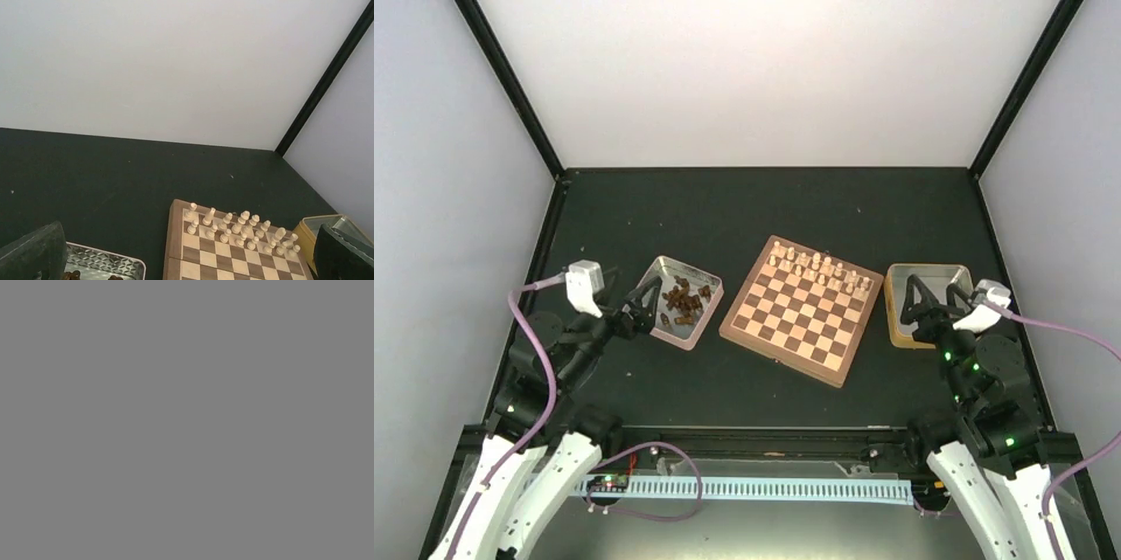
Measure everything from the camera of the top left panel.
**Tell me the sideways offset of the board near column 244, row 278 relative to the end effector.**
Right 3.5 in

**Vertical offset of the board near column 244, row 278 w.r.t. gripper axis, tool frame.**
Down 12.8 in

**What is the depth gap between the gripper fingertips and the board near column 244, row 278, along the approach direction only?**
9.7 in

